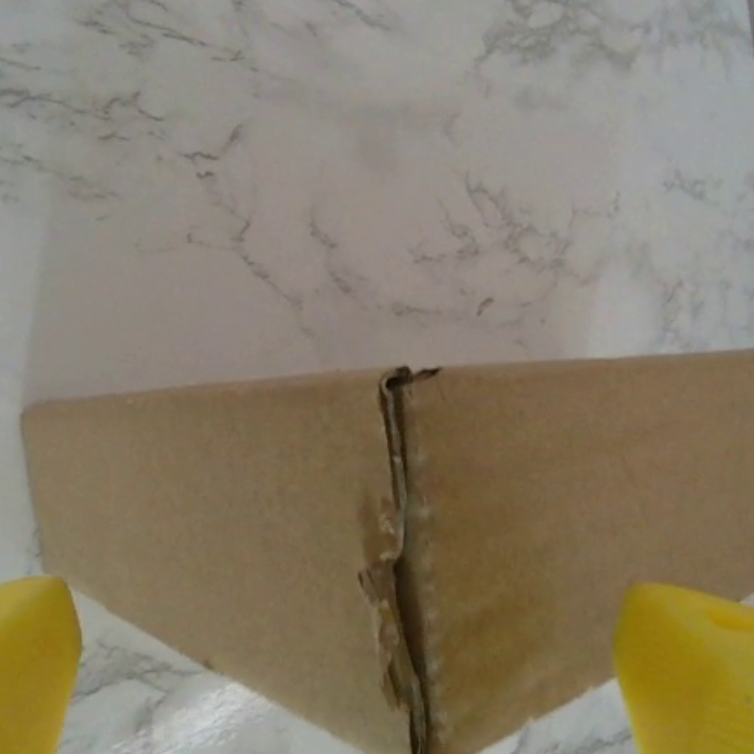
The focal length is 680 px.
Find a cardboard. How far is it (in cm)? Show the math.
Location: (405, 551)
Endpoints: (459, 369), (481, 747)
Size in the image = sqrt((481 - 459)**2 + (747 - 369)**2) = 379 px
True size ~ 4.8 cm
Depth = focal length * true size / size in the image = 680 * 4.8 / 379 = 8.6 cm
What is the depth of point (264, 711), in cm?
25.1
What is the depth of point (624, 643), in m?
0.092
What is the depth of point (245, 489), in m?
0.104
